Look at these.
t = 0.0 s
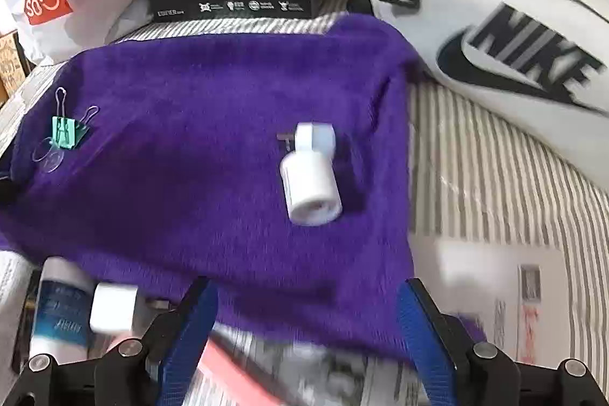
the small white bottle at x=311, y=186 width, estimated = 1.1 in.
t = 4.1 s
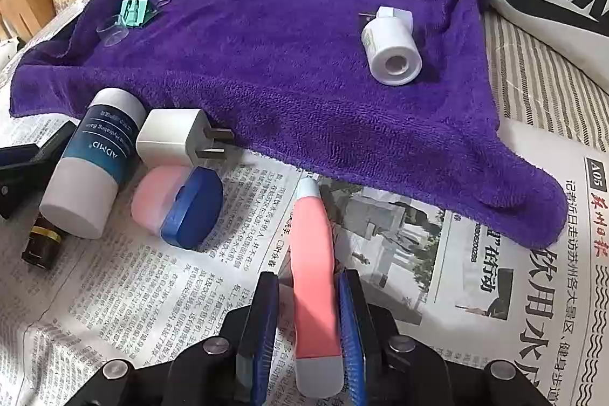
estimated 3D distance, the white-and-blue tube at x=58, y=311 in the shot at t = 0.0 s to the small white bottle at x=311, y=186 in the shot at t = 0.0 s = 6.2 in.
